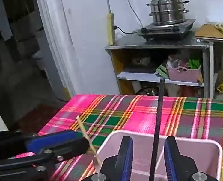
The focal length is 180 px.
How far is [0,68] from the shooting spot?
2391mm

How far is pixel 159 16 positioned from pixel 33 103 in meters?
1.982

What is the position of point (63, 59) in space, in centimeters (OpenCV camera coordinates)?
(-33.0, -20.3, 120.3)

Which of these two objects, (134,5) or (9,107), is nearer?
(134,5)

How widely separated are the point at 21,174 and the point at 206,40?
3.520 ft

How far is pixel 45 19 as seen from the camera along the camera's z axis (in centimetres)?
114.3

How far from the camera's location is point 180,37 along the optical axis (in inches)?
40.86

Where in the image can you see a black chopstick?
(158, 123)

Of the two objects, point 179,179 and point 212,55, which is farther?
point 212,55

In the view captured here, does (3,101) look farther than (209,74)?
Yes

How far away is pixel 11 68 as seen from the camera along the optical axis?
253.9cm

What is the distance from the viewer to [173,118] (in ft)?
1.457

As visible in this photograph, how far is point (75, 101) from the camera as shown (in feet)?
2.183

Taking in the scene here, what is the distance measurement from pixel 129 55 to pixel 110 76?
22.9 centimetres

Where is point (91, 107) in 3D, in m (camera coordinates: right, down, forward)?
(-0.064, 0.056, 0.598)

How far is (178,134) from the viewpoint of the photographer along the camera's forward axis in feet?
1.296

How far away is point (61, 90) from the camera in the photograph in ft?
6.627

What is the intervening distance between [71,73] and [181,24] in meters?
0.801
